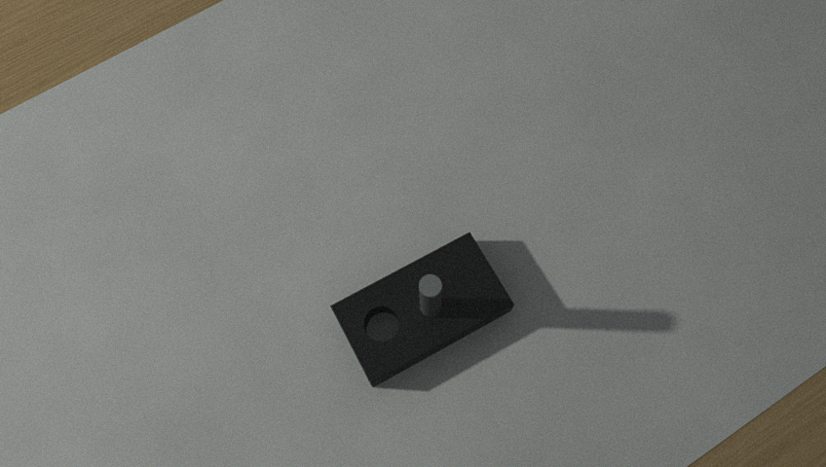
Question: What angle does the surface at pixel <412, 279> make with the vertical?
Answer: 90 deg

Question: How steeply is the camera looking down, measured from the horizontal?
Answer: 70 deg

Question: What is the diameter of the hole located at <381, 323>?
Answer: 1.6 cm

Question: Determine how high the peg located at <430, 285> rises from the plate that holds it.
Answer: 3.7 cm

